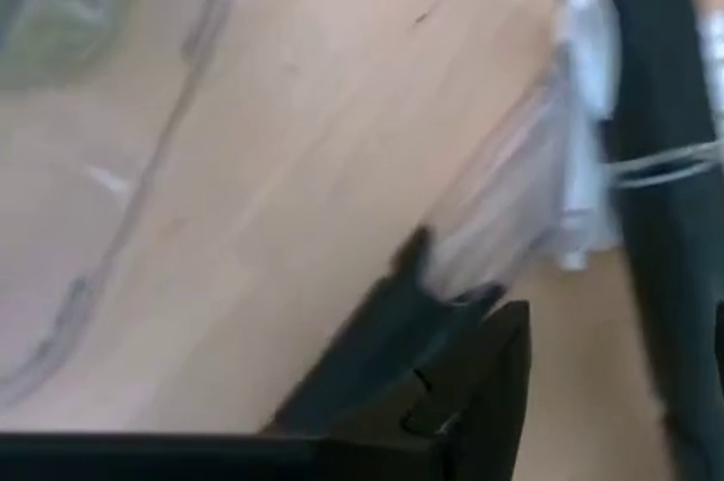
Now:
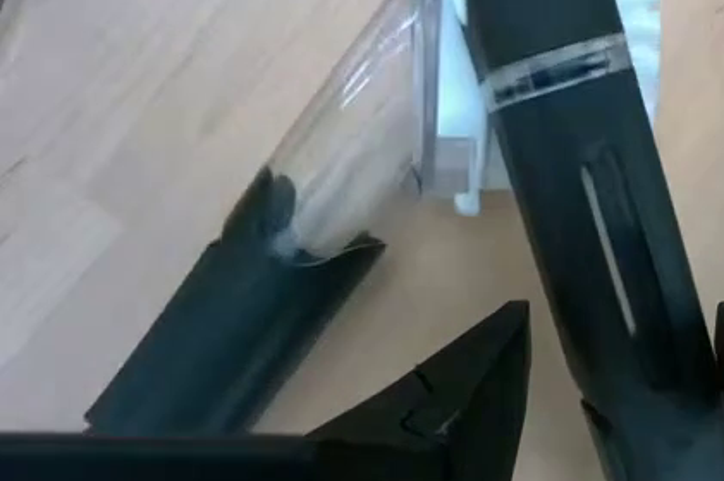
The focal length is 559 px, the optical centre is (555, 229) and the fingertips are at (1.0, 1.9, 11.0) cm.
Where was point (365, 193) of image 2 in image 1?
[500, 248]
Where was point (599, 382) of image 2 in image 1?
[684, 403]
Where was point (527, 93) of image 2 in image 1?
[646, 179]
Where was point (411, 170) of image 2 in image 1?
[539, 233]
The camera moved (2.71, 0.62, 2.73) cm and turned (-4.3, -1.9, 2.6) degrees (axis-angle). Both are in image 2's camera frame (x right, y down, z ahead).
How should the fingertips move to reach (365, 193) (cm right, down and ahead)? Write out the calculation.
Match in image 1: (500, 248)
Lens distortion: small
Corrected for the turn = (500, 248) rotated by (4.3, 1.9, -2.6) degrees = (519, 208)
Parallax in x = 519 − 365 = 154 px
Pixels from centre = 519 − 555 = -36 px
Depth = (focal length × move right − pixels from centre × move ahead) / parallax = (559 × 2.71 − (-36) × 2.73) / 154 = (1514.89 − (-98.28)) / 154 = 1613.17 / 154 = 10.5 cm
Right of the camera = (x − centre x) × depth / focal length = (365 − 555) × 10.5 / 559 = -3.6 cm
Down from the camera = (y − centre y) × depth / focal length = (193 − 229) × 10.5 / 559 = -0.7 cm
From the fingertips = (right, down, depth) − fingertips = (-3.6, -0.7, 10.5) − (1.0, 1.9, 11.0) = (-4.6, -2.6, -0.5) cm
Between the fingers? no
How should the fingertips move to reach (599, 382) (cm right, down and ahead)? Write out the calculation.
Match in image 1: (684, 403)
Lens distortion: small
Corrected for the turn = (684, 403) rotated by (4.3, 1.9, -2.6) degrees = (708, 353)
Parallax in x = 708 − 599 = 109 px
Pixels from centre = 708 − 555 = 153 px
Depth = (focal length × move right − pixels from centre × move ahead) / parallax = (559 × 2.71 − 153 × 2.73) / 109 = (1514.89 − 417.69) / 109 = 1097.2 / 109 = 10.1 cm
Right of the camera = (x − centre x) × depth / focal length = (599 − 555) × 10.1 / 559 = 0.8 cm
Down from the camera = (y − centre y) × depth / focal length = (382 − 229) × 10.1 / 559 = 2.8 cm
From the fingertips = (right, down, depth) − fingertips = (0.8, 2.8, 10.1) − (1.0, 1.9, 11.0) = (-0.2, 0.9, -0.9) cm
Between the fingers? yes
